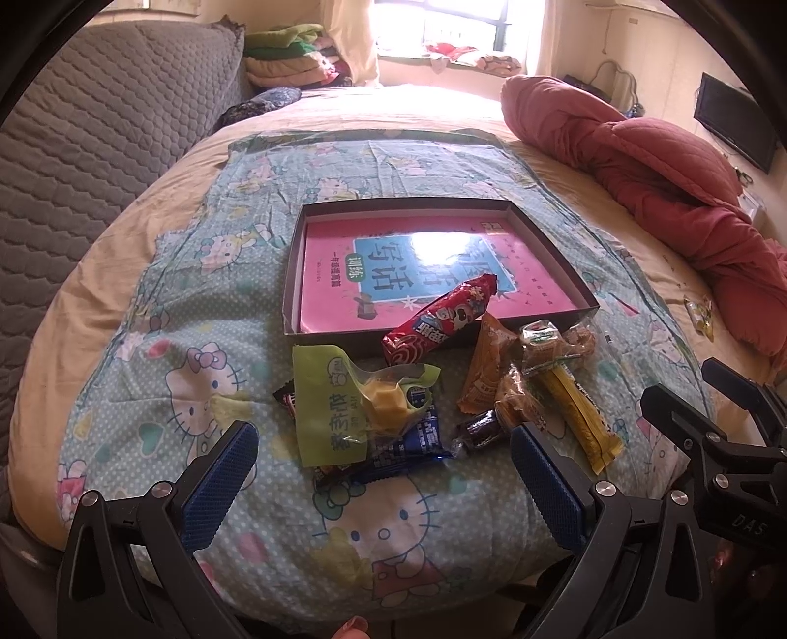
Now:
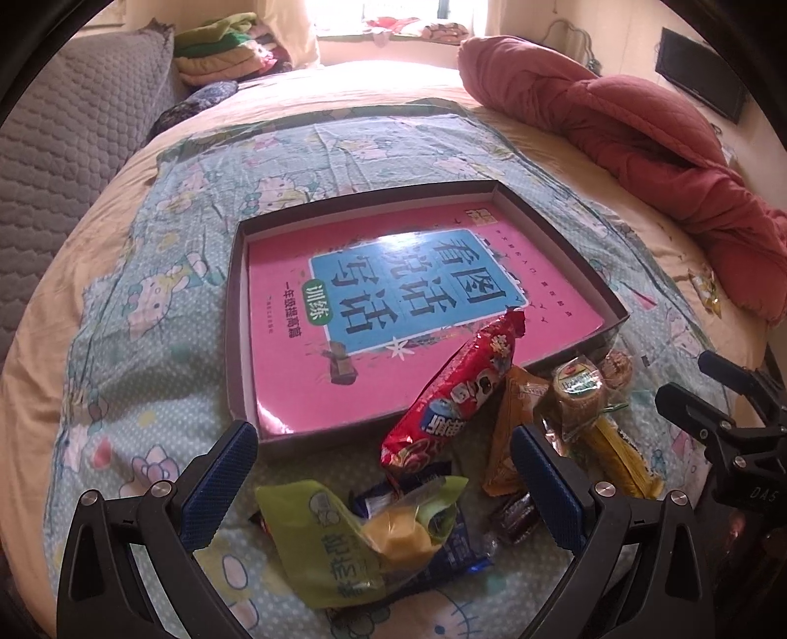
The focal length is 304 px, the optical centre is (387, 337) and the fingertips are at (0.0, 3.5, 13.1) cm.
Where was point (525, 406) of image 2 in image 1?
[493, 341]
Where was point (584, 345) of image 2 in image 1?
[553, 317]
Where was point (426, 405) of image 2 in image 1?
[418, 317]
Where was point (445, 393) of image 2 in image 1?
[432, 311]
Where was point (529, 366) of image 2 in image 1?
[501, 319]
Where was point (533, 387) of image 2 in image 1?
[502, 332]
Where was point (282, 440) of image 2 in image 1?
[317, 334]
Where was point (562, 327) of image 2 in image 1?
[541, 308]
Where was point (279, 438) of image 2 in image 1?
[311, 333]
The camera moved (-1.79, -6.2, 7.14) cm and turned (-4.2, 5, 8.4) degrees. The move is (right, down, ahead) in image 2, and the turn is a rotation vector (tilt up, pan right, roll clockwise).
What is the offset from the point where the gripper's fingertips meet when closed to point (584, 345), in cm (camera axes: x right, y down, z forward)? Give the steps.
Same point in image 1: (553, 317)
Lens distortion: too large to triangulate
Depth by eye ≈ 18.9 cm
Right of the camera ≈ 14.4 cm
Down from the camera ≈ 0.6 cm
Offset = (right, down, depth) - fingertips = (14.4, 0.6, 18.9) - (0.0, 3.5, 13.1) = (14.4, -2.9, 5.8) cm
Would closing now pinch that exact spot? no
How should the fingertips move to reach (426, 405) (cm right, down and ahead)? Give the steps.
Same point in image 1: (418, 317)
Lens distortion: small
Without the rotation = (418, 317) rotated by (4.2, -5, -8.4) degrees = (387, 292)
Shift in y = 292 - 405 = -113 px
Pixels from centre = 292 - 337 = -45 px
Depth = (focal length * move down - pixels from centre * move ahead) / shift = (304 * (-6.2) - (-45) * 7.14) / (-113) = (-1884.8 - (-321.3)) / (-113) = -1563.5 / (-113) = 13.8 cm
Right of the camera = (x - centre x) * depth / focal length = (426 - 387) * 13.8 / 304 = 1.8 cm
Down from the camera = (y - centre y) * depth / focal length = (405 - 337) * 13.8 / 304 = 3.1 cm
Offset = (right, down, depth) - fingertips = (1.8, 3.1, 13.8) - (0.0, 3.5, 13.1) = (1.8, -0.4, 0.7) cm
Would closing now pinch that exact spot? maybe
